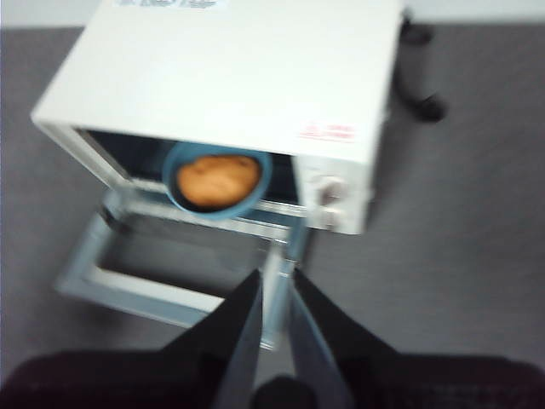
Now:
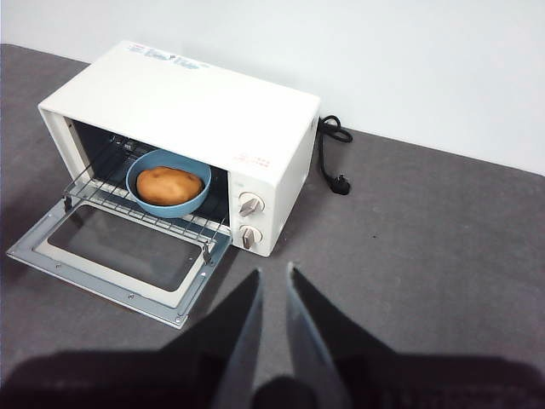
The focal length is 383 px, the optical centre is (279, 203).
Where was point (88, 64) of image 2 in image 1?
[81, 29]
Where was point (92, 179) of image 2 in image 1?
[128, 179]
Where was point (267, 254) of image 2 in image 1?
[357, 232]
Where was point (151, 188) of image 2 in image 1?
[197, 189]
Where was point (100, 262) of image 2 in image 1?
[164, 274]
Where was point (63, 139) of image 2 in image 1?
[78, 146]
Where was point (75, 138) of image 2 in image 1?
[91, 142]
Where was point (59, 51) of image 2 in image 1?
[48, 20]
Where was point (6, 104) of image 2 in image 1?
[11, 103]
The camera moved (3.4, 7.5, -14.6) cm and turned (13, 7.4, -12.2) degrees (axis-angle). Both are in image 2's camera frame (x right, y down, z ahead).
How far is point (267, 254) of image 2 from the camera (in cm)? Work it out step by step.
Same point in image 1: (357, 232)
Lens distortion: small
With the camera's turn undone = (357, 232) rotated by (-13, -7.4, 12.2) degrees = (292, 332)
Disparity in y = 332 − 254 = 78 px
Pixels from centre = 332 − 203 = 129 px
Depth = (focal length × move down − pixels from centre × move ahead) ÷ disparity = (383 × 7.5 − 129 × (-14.6)) ÷ 78 = (2872.5 − (-1883.4)) ÷ 78 = 4755.9 ÷ 78 = 61.0 cm
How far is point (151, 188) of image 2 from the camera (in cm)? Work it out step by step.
Same point in image 1: (197, 189)
Lens distortion: small
With the camera's turn undone = (197, 189) rotated by (-13, -7.4, 12.2) degrees = (138, 254)
Disparity in y = 254 − 188 = 66 px
Pixels from centre = 254 − 203 = 51 px
Depth = (focal length × move down − pixels from centre × move ahead) ÷ disparity = (383 × 7.5 − 51 × (-14.6)) ÷ 66 = (2872.5 − (-744.6)) ÷ 66 = 3617.1 ÷ 66 = 54.8 cm
